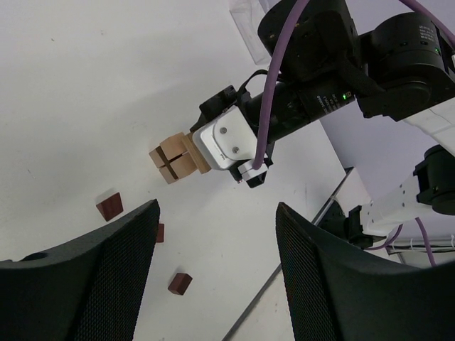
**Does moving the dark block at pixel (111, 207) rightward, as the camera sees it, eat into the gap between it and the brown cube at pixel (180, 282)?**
yes

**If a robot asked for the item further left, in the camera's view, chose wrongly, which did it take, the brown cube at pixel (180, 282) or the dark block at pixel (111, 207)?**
the brown cube

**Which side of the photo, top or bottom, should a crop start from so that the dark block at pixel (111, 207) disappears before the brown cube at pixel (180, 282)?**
top

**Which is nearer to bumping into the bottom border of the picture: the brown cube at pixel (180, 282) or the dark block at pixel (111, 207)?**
the brown cube

